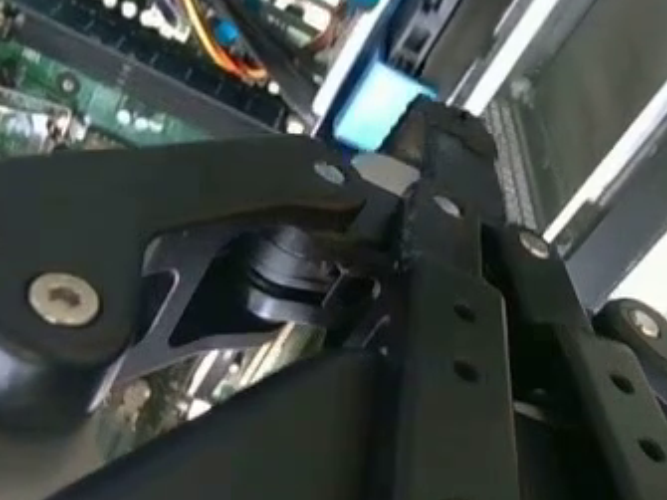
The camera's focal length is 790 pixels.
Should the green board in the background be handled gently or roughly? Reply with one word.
Gently
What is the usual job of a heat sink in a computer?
Drawing heat away from components
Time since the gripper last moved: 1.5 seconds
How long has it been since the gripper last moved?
1.5 seconds
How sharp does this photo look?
Rather soft and slightly blurry
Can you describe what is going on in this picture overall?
A black mechanical gripper fills much of the foreground, seen from close up. Behind it is electronic hardware with a green circuit board, some coloured wires and a bright blue part. Metal framing or edges run along the right side.
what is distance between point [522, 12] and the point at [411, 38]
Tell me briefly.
Estimated: 3.2 cm.
